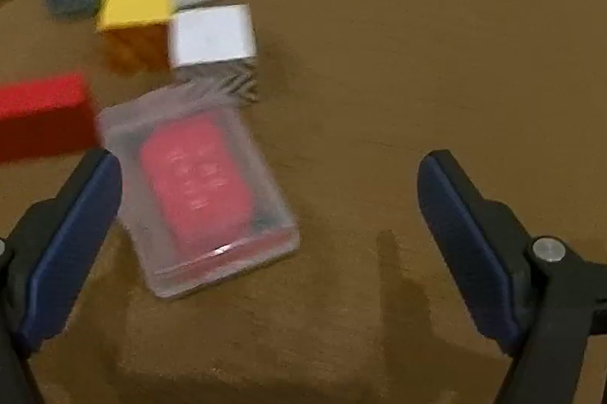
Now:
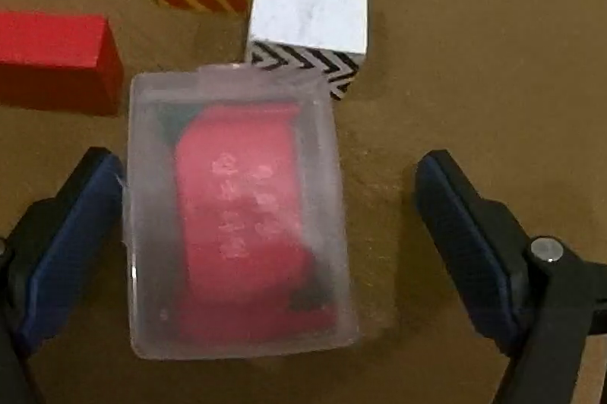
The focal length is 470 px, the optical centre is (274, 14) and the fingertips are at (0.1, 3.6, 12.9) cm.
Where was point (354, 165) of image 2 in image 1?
[272, 140]
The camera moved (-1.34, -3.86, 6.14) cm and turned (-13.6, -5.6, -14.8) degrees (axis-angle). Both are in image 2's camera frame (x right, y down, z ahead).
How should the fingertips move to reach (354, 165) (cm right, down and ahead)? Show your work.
In image 1: (272, 140)
Lens distortion: small
Without the rotation = (272, 140) rotated by (13.6, 5.6, 14.8) degrees = (300, 28)
Parallax in y = 28 − 165 = -137 px
Pixels from centre = 28 − 14 = 14 px
Depth = (focal length × move down − pixels from centre × move ahead) / parallax = (470 × (-3.86) − 14 × 6.14) / (-137) = (-1814.2 − 85.96) / (-137) = -1900.16 / (-137) = 13.9 cm
Right of the camera ≈ 2.5 cm
Down from the camera ≈ 4.7 cm
Offset = (right, down, depth) − fingertips = (2.5, 4.7, 13.9) − (0.1, 3.6, 12.9) = (2.4, 1.1, 1.0) cm
Is that point where the fingertips would close? maybe
